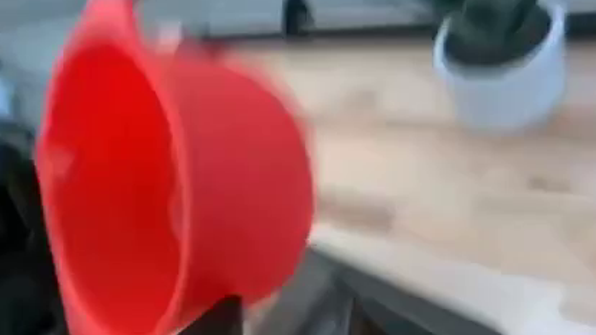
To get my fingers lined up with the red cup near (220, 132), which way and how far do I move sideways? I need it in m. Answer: left by 0.017 metres
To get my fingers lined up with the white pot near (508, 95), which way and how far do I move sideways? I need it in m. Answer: right by 0.199 metres
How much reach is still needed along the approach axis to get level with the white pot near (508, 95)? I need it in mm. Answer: 303 millimetres
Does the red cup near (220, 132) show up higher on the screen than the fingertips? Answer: yes
